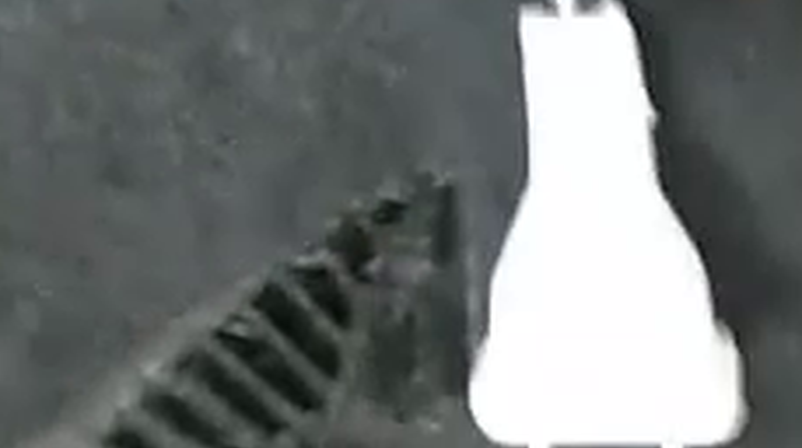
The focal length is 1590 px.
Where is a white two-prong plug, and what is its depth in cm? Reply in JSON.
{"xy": [611, 348], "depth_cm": 13.8}
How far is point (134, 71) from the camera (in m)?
0.145
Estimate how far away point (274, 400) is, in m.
0.103
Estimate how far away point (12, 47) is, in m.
0.145
